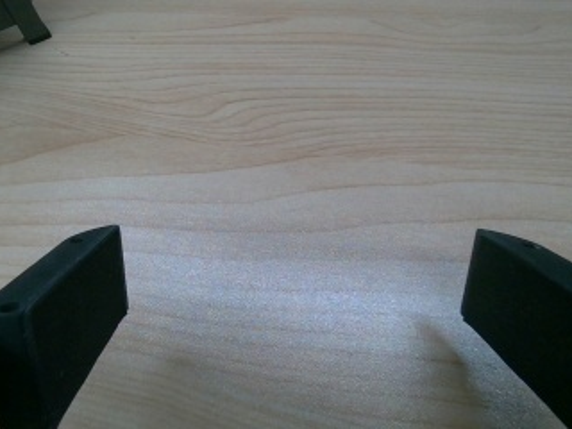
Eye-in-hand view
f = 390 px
the surface at (297, 102)–the surface at (77, 399) distance:
10cm
the surface at (394, 351)–the surface at (154, 40) distance:
13cm
the surface at (99, 29)–the surface at (420, 109) distance:
12cm
the surface at (351, 134) camera distance:
11cm
viewer distance to the surface at (77, 399):
7cm
range to the surface at (99, 29):
15cm
